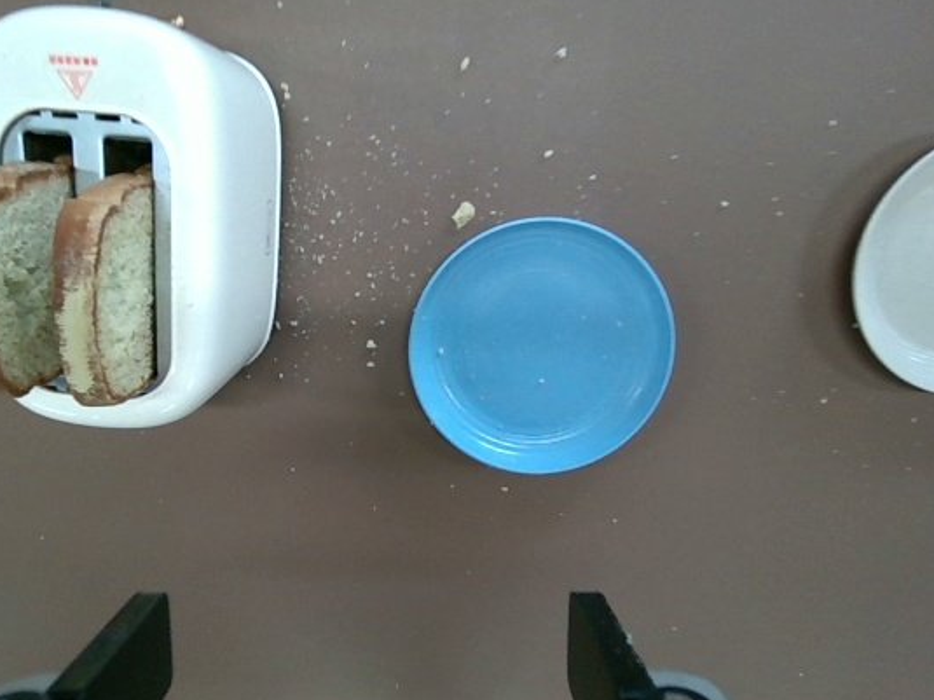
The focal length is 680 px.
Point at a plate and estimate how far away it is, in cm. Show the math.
Position in the image: (542, 339)
Edge pixels: (409, 345), (674, 345)
Span in pixels = 674 - 409 = 265 px
Actual span ≈ 19.7 cm
Depth = focal length * actual span / span in pixels = 680 * 19.7 / 265 = 50.6 cm
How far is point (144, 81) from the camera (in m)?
0.331
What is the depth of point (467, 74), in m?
0.478
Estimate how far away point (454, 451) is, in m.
0.552
